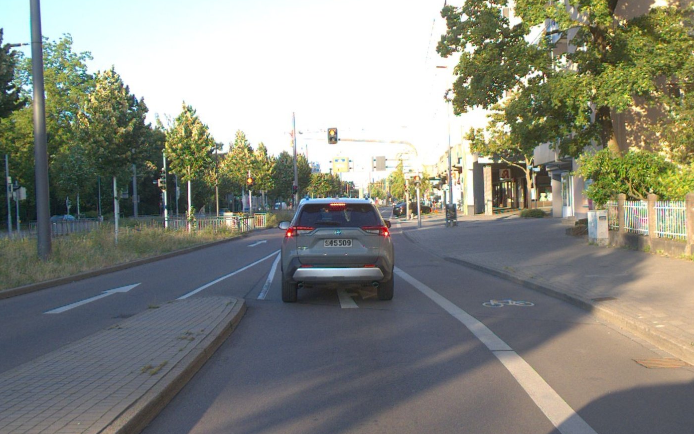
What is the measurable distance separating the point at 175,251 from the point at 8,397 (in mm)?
21151

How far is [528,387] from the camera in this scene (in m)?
6.90

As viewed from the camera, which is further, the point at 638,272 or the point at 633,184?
the point at 633,184

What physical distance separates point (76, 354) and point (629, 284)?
8754 millimetres

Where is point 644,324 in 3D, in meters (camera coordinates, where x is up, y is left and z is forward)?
(-1.23, -3.57, 9.46)

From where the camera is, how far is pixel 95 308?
522 inches

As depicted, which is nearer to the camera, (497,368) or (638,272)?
(497,368)

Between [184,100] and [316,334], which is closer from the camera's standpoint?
[316,334]

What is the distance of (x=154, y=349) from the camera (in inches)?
328

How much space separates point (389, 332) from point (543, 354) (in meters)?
2.34

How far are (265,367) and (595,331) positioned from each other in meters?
4.22

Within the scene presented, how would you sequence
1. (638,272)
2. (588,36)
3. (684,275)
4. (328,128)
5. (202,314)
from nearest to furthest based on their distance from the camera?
(202,314), (684,275), (638,272), (588,36), (328,128)

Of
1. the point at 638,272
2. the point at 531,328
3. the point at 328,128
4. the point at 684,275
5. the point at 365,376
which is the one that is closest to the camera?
the point at 365,376

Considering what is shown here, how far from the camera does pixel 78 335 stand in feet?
34.3

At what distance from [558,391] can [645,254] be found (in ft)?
41.9

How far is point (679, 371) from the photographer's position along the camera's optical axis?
24.2 feet

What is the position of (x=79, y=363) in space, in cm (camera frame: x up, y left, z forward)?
(-130, 248, 767)

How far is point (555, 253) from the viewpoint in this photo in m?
21.0

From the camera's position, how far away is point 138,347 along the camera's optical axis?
27.6 ft

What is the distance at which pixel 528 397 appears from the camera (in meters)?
6.54

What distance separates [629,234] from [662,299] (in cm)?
1034

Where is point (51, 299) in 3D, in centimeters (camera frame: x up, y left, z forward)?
(-139, 520, 1458)

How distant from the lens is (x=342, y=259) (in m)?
12.3
